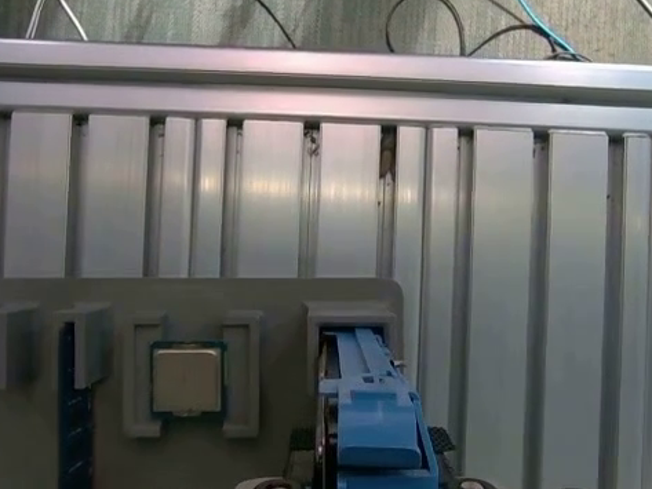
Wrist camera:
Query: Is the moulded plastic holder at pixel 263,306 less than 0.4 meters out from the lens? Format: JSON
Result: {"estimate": true}
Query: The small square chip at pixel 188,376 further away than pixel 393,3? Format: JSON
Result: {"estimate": false}
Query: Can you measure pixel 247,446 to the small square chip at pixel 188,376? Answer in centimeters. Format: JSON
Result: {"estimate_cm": 4.6}
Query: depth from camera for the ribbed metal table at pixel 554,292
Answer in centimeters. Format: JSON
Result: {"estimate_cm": 28.3}
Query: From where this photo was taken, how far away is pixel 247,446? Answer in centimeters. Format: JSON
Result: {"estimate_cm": 26.8}
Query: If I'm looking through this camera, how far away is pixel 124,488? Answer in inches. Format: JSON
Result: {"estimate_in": 10.5}
